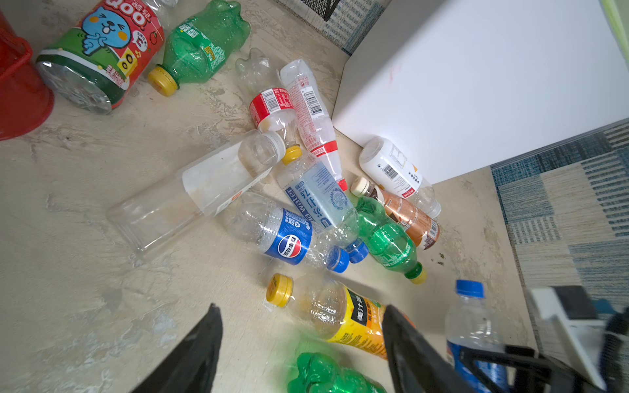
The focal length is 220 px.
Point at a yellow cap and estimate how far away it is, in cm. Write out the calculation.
Position in the image: (280, 285)
Endpoints: (268, 285), (291, 294)
Span in pixels = sqrt((291 - 268)**2 + (294 - 285)**2) = 25 px
Actual span ~ 2.8 cm
Distance from the camera = focal length * actual span / span in pixels = 220 * 2.8 / 25 = 24.6 cm
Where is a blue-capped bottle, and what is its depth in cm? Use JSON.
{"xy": [274, 228], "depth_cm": 23.4}
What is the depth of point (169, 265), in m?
0.228
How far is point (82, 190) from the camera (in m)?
0.213
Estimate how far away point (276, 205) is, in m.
0.245
